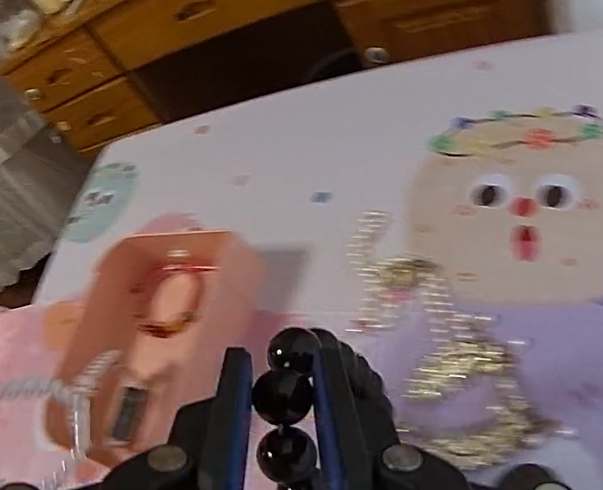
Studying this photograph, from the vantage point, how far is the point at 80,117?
114.6 centimetres

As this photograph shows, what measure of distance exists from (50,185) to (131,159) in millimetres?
911

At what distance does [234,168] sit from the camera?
0.45 metres

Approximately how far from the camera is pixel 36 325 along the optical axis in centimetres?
46.2

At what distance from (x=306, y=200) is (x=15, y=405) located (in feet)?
1.13

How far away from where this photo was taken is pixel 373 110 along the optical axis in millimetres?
411

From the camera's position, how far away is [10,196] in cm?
133.9

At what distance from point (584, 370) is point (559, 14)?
57.0cm

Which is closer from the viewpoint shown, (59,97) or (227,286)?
(227,286)

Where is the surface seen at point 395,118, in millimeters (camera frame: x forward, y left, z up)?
(394, -77, 103)

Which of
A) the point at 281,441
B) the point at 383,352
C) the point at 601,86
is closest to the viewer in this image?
the point at 281,441

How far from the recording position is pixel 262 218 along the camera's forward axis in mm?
397

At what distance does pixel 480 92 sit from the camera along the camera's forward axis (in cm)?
36.8

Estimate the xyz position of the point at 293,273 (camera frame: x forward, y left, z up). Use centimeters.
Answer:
(35.3, 0.5, -2.0)

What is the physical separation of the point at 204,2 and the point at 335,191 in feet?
2.08

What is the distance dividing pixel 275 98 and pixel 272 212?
0.489ft

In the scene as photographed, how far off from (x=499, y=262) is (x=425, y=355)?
73 millimetres

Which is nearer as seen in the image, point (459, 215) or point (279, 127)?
point (459, 215)

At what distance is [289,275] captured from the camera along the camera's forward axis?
353 mm

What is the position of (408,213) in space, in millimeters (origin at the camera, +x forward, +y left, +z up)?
(337, -74, 22)

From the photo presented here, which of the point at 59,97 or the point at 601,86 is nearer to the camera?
the point at 601,86

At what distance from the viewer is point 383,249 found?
32.9cm

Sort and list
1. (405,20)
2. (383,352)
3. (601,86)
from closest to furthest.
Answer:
(383,352) < (601,86) < (405,20)
